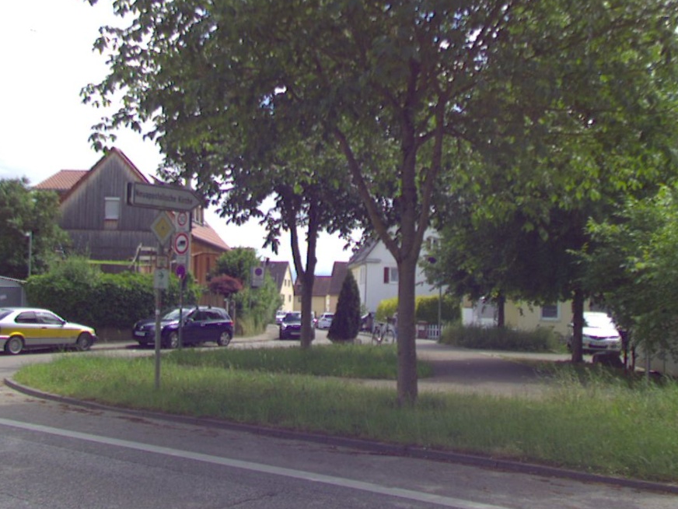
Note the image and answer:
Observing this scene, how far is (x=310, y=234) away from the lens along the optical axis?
22.2 meters

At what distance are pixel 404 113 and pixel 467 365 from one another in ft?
39.7

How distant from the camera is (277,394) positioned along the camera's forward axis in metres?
11.5

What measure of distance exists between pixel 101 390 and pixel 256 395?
8.41ft

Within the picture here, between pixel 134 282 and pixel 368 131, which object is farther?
pixel 134 282

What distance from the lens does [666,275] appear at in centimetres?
1417

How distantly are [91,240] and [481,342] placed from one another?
19.9 metres

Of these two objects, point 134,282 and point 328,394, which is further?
point 134,282

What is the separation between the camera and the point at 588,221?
18011 millimetres

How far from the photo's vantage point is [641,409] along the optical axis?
403 inches

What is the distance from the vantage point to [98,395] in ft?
38.1

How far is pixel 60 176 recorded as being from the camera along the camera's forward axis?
1777 inches

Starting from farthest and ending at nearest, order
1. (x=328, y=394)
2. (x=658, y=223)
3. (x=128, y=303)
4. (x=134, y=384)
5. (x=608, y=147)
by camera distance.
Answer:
(x=128, y=303), (x=658, y=223), (x=134, y=384), (x=328, y=394), (x=608, y=147)

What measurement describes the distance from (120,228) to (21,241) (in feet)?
28.7

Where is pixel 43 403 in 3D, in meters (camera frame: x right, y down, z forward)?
(-4.59, 2.24, 11.73)

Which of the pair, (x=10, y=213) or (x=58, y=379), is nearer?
(x=58, y=379)

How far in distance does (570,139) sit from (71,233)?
105 feet

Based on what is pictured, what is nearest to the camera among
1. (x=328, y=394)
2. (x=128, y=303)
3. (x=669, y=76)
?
(x=669, y=76)

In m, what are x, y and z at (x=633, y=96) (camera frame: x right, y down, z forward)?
(3.56, -1.86, 9.75)

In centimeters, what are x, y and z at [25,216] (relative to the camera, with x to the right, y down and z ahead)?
(-1227, -143, 2956)

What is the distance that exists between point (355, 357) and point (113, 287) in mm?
11403

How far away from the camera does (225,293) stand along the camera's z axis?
1462 inches

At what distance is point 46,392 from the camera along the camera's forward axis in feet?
40.1
